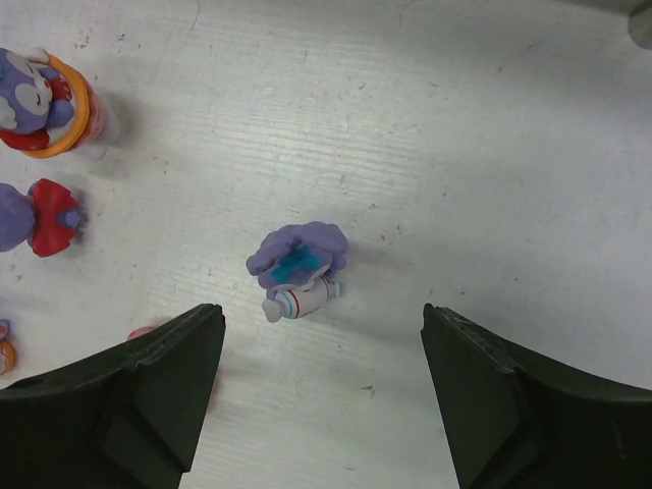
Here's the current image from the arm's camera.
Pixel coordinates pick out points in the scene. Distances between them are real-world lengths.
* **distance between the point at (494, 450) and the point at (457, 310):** 13.7 centimetres
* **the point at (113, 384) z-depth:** 7.2 centimetres
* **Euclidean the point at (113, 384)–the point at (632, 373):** 24.3 centimetres
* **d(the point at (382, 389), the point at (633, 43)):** 21.8 centimetres
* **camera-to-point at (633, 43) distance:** 19.4 centimetres
